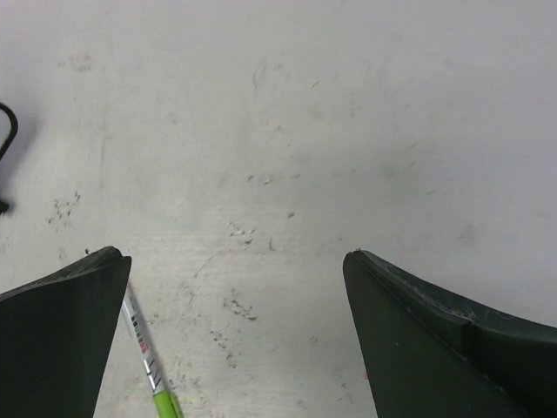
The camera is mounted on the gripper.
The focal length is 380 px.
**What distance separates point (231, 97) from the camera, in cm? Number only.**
32.8

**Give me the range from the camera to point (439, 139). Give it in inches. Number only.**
12.2

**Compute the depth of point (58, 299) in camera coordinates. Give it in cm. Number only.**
8.7

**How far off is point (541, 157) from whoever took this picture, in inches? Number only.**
11.9

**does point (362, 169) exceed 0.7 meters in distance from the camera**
no

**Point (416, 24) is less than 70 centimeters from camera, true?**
yes

